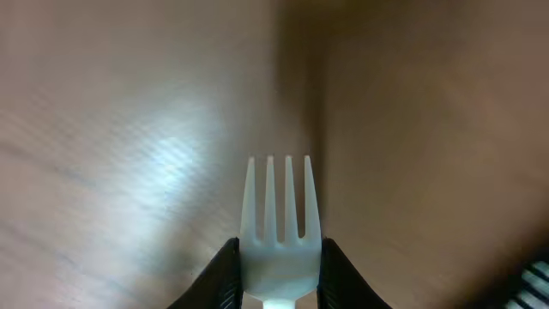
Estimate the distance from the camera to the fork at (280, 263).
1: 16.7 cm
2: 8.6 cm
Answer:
2
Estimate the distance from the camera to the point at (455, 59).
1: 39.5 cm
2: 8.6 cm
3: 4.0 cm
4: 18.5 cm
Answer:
4
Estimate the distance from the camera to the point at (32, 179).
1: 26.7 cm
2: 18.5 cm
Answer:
2
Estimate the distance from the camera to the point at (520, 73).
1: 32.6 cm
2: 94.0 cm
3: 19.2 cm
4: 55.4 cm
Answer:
3
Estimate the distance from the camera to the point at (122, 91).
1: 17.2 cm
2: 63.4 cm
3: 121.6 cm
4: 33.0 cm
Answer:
1
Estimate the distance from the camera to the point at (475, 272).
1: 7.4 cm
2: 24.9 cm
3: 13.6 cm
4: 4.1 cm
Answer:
2
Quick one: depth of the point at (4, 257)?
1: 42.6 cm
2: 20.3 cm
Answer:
2
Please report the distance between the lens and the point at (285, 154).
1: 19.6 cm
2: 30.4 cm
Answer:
1
